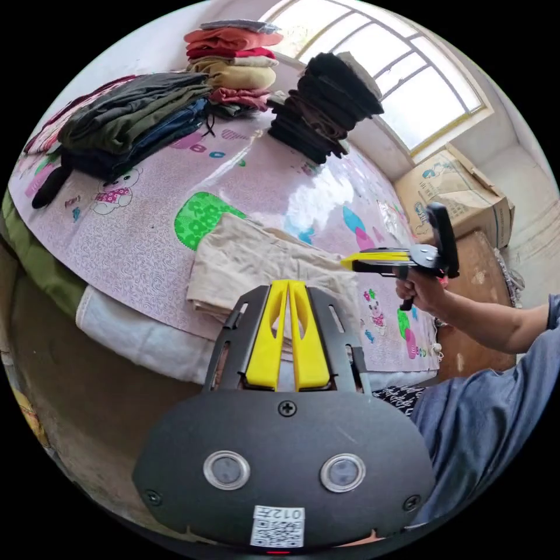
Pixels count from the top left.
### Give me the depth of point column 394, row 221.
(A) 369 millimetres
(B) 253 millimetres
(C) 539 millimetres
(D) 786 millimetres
(D) 786 millimetres

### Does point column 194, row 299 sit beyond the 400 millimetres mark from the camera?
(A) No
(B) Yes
(A) No

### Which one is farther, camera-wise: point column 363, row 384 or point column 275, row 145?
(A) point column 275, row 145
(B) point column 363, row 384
(A) point column 275, row 145

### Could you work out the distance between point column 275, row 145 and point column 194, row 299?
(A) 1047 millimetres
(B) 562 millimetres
(B) 562 millimetres

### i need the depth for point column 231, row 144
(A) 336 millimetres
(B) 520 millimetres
(A) 336 millimetres

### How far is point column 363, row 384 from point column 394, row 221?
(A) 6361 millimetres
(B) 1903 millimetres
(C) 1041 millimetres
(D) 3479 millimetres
(C) 1041 millimetres

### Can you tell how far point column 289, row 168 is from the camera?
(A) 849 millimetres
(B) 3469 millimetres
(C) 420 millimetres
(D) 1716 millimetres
(C) 420 millimetres

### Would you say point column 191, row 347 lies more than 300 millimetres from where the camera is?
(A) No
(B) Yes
(A) No

